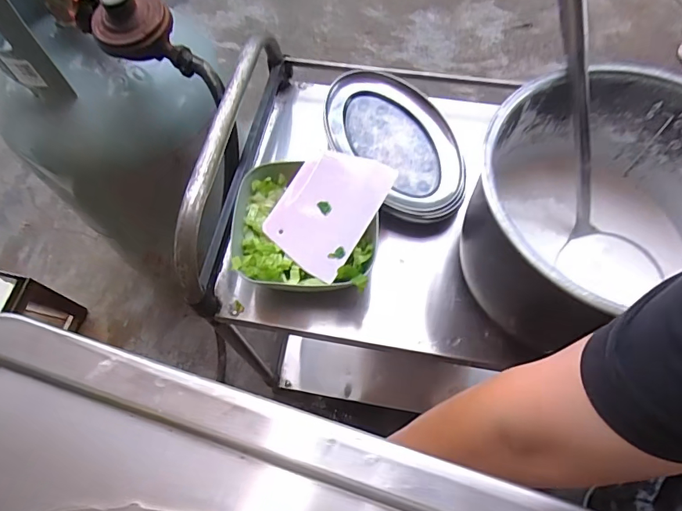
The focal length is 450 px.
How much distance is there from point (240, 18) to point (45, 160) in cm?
99.4

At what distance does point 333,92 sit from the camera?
0.525 meters

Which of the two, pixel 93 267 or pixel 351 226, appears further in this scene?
pixel 93 267

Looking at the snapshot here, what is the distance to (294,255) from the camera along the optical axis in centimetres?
43.5

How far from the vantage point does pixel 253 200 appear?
1.546 feet

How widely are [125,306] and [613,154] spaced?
0.949m

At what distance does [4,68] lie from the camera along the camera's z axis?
0.518 m

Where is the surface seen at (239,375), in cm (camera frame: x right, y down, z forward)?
(-20.3, 24.2, 89.5)

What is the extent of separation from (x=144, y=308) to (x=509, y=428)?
87.8cm

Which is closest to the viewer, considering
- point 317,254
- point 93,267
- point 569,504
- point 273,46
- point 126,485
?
point 569,504

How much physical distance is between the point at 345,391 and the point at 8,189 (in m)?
1.019

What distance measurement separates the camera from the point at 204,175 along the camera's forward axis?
1.305ft

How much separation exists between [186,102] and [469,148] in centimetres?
41.4

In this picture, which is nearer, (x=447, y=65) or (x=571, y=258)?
(x=571, y=258)

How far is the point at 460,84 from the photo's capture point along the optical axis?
0.551 metres

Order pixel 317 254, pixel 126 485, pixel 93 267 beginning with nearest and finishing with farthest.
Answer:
pixel 126 485
pixel 317 254
pixel 93 267

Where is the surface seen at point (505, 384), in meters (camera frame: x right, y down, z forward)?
(0.114, 0.090, 0.311)

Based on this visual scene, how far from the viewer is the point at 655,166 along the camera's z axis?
43.6 centimetres

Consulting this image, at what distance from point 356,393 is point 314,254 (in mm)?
464

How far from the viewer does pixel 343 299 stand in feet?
1.522

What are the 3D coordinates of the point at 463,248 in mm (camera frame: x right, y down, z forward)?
(127, -8, 462)

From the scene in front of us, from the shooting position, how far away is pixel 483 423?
31.0cm

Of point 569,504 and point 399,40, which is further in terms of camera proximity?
point 399,40
